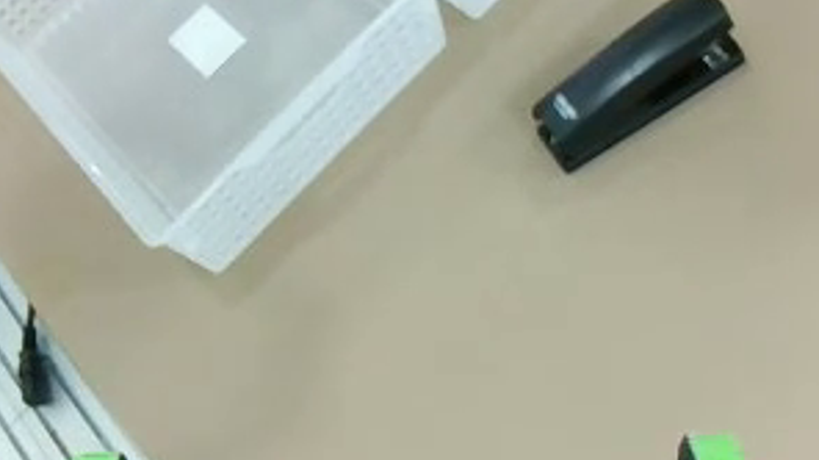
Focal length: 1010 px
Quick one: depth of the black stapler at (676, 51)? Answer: 49.3 cm.
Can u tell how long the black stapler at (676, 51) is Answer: 11.6 cm.
